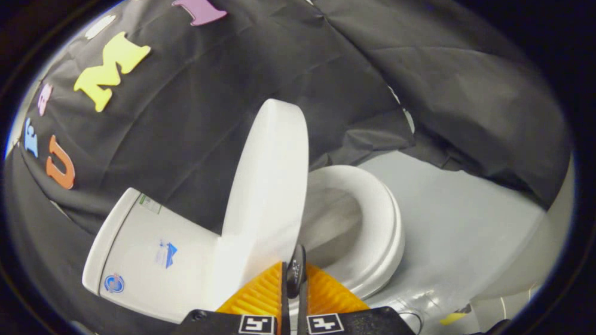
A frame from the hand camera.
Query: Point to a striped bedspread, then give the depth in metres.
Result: Not visible
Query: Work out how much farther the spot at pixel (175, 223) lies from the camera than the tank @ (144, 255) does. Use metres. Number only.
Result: 0.166
